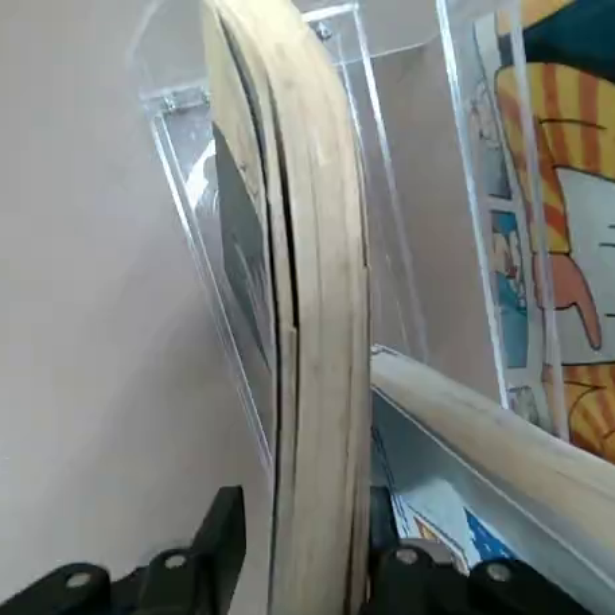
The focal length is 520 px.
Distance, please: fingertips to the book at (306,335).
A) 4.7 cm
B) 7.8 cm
B
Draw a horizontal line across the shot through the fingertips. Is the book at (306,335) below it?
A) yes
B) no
B
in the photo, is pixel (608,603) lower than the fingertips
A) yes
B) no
A
